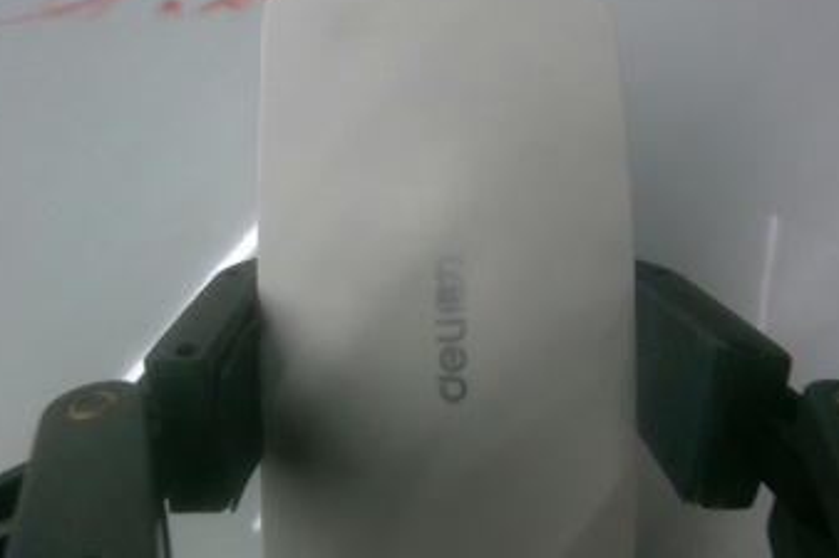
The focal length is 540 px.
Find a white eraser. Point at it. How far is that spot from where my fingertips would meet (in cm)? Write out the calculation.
Where the fingertips would meet: at (438, 291), depth ≈ 11.2 cm
White eraser: at (445, 266), depth ≈ 8.7 cm
Forward = object depth − fingertip depth = 8.7 − 11.2 = -2.5 cm
Right of the fingertips ≈ -0.1 cm
Down from the fingertips ≈ -0.5 cm
Distance = √(forward² + right² + down²) = √((-2.5)² + (-0.1)² + (-0.5)²) = 2.6 cm
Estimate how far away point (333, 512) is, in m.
0.086
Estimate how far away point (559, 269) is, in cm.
8.8
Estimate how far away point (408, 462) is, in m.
0.086
